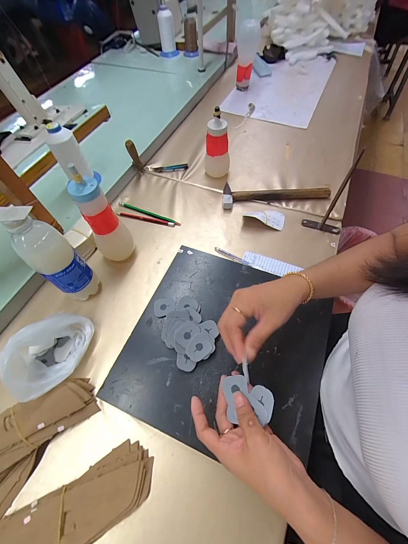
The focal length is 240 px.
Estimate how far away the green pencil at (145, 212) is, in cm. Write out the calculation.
Edges: (118, 203), (180, 225)
True span across the line of sight ≈ 15.6 cm
Span in the image = √((180 − 118)² + (225 − 203)²) = 66 px
Depth = focal length × true span ÷ span in the image = 240 × 15.6 ÷ 66 = 56.7 cm
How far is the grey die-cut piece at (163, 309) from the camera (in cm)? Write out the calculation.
Edges: (153, 307), (175, 307)
True span across the line of sight ≈ 3.9 cm
Span in the image = 175 − 153 = 22 px
Depth = focal length × true span ÷ span in the image = 240 × 3.9 ÷ 22 = 42.5 cm
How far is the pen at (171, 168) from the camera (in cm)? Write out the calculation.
Edges: (152, 171), (188, 166)
True span across the line of sight ≈ 9.8 cm
Span in the image = √((188 − 152)² + (171 − 166)²) = 36 px
Depth = focal length × true span ÷ span in the image = 240 × 9.8 ÷ 36 = 65.3 cm
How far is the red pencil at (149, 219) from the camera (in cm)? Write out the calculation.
Edges: (117, 213), (174, 225)
True span across the line of sight ≈ 13.8 cm
Span in the image = √((174 − 117)² + (225 − 213)²) = 58 px
Depth = focal length × true span ÷ span in the image = 240 × 13.8 ÷ 58 = 57.1 cm
